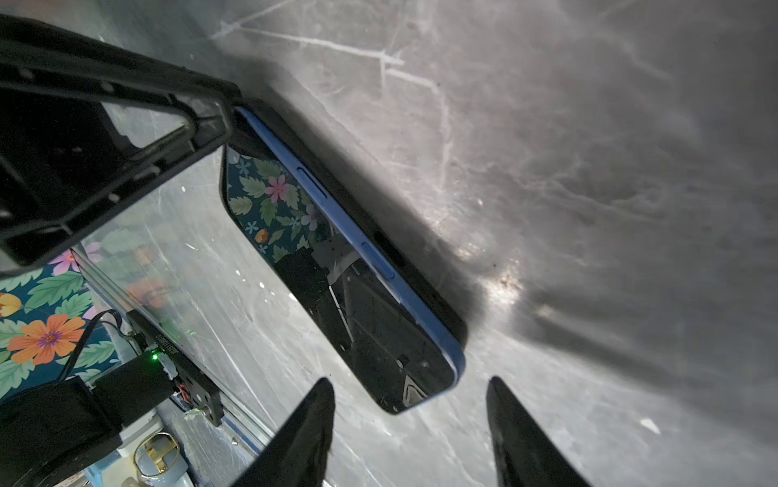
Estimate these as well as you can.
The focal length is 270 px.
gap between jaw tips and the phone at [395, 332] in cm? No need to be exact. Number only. 2
